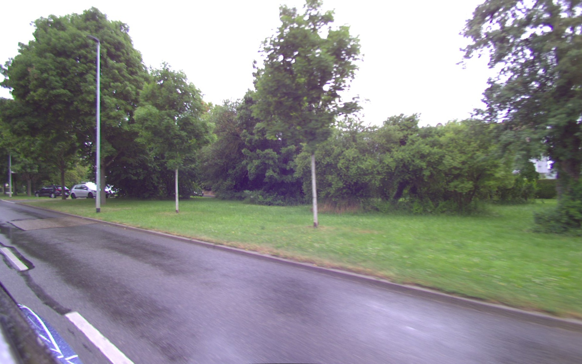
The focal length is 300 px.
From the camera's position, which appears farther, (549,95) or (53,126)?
(53,126)

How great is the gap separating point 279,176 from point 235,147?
18.7ft

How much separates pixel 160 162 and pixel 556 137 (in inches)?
1090

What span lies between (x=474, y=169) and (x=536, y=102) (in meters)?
6.17

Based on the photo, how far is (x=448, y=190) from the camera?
1771 cm

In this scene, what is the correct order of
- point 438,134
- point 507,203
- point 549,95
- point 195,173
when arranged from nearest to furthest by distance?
point 549,95 → point 438,134 → point 507,203 → point 195,173

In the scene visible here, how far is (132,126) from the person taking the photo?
60.5 ft

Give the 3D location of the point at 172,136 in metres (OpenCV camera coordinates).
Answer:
(-4.93, -1.87, 13.07)

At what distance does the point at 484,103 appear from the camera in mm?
10721

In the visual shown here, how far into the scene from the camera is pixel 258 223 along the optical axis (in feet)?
35.4

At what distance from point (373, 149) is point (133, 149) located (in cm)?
1688

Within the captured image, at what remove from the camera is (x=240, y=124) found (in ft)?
78.3

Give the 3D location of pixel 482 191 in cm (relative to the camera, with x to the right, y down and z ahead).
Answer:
(1036, 56, 1599)

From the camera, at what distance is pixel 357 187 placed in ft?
56.5

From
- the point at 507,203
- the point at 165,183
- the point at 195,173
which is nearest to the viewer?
the point at 507,203

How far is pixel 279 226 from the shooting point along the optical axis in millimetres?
9758

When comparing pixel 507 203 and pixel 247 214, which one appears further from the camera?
pixel 507 203

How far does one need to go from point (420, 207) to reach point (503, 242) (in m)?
9.43

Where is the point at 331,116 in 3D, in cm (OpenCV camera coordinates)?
(130, -181, 874)

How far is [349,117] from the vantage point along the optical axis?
8657mm

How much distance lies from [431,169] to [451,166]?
85 centimetres

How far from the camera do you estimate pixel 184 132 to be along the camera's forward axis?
1369cm

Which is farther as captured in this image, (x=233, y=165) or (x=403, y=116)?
(x=233, y=165)
